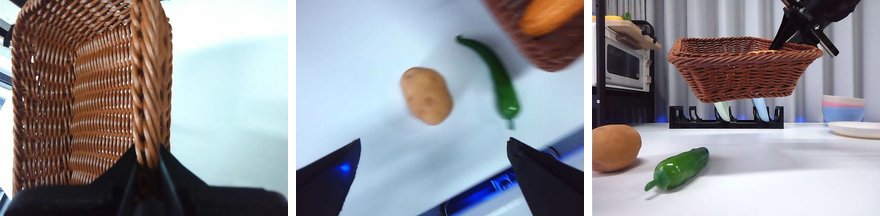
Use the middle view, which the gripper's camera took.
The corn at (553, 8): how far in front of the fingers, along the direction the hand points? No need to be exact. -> 16 cm
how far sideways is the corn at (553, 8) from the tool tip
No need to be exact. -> 14 cm to the right
